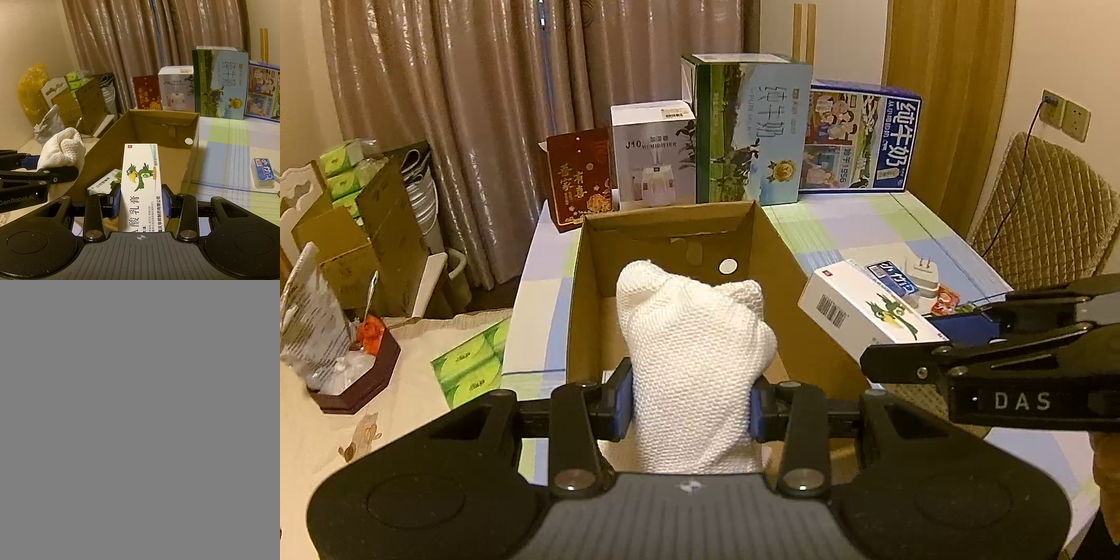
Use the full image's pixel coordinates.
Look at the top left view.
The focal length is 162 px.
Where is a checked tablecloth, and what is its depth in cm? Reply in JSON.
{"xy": [238, 150], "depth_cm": 43.9}
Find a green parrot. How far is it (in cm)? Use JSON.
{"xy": [141, 183], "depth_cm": 13.4}
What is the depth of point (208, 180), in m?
0.389
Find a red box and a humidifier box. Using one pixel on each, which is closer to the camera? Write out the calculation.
Red box: pixel (146, 92), depth ~ 63.9 cm
Humidifier box: pixel (175, 88), depth ~ 57.7 cm
Comparison: 57.7 < 63.9
Closer: humidifier box
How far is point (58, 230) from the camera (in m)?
0.055
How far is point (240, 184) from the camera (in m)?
0.354
